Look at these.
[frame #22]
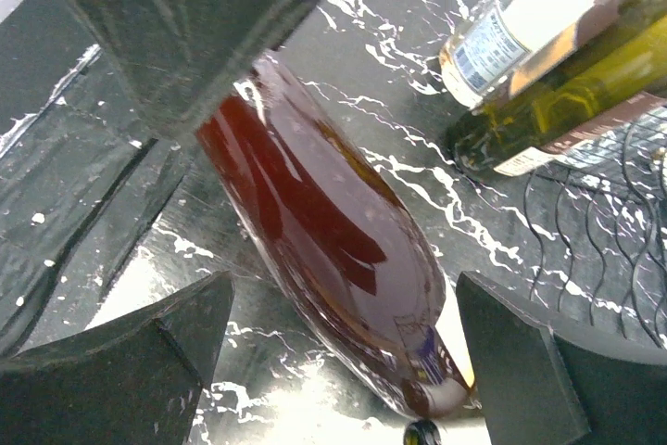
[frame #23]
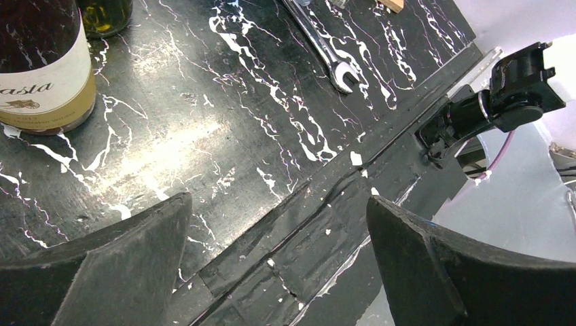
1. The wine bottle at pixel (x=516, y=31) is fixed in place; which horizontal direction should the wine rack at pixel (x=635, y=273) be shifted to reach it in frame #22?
left
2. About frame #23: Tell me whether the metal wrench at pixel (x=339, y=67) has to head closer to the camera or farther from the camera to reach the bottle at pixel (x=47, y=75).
closer
